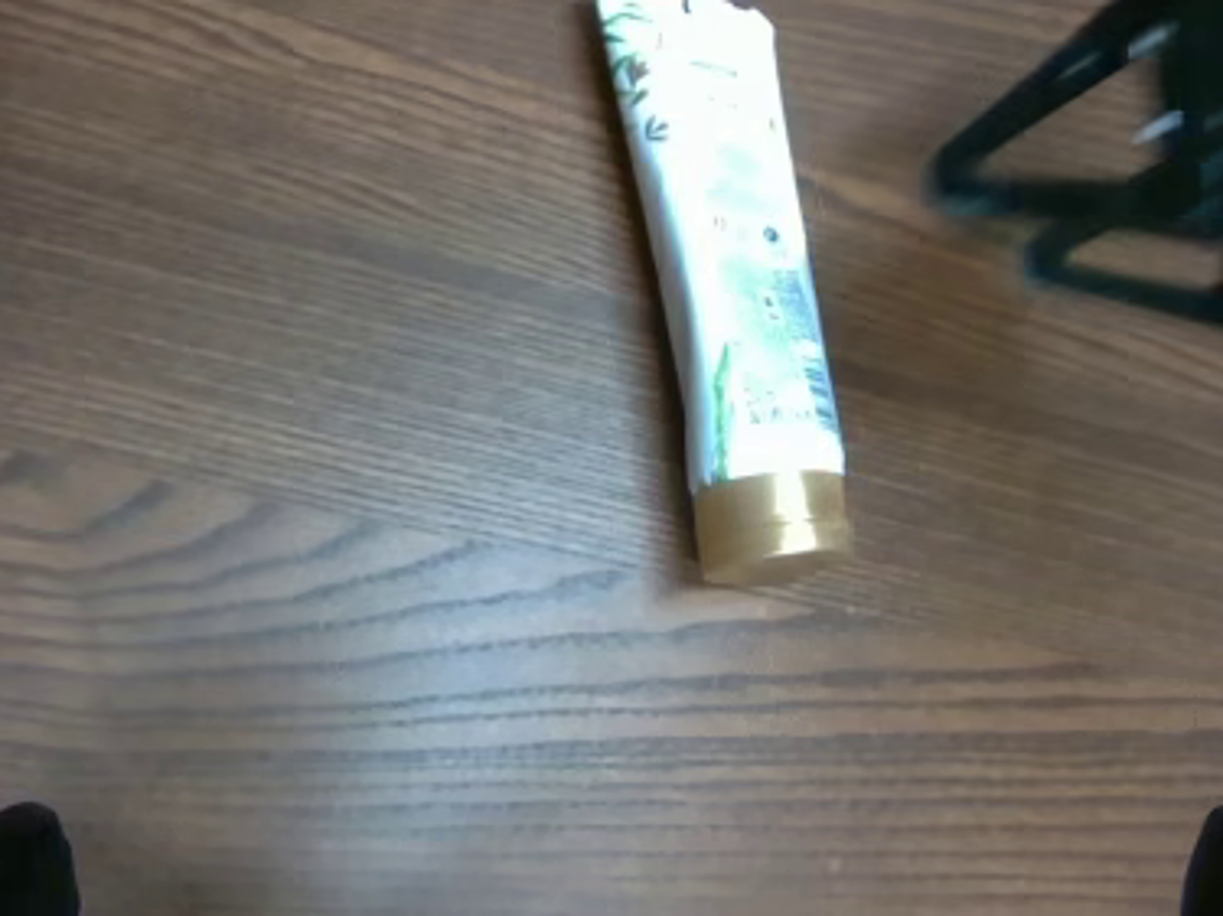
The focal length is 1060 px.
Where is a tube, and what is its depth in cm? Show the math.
Position in the image: (689, 44)
Edge pixels: (660, 278), (808, 250)
Span in pixels = √((808 - 660)² + (278 - 250)²) = 151 px
Actual span ≈ 5.1 cm
Distance from the camera = focal length × actual span / span in pixels = 1060 × 5.1 / 151 = 35.8 cm
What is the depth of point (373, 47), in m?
0.357
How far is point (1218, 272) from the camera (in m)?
0.416
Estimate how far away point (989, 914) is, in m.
0.352
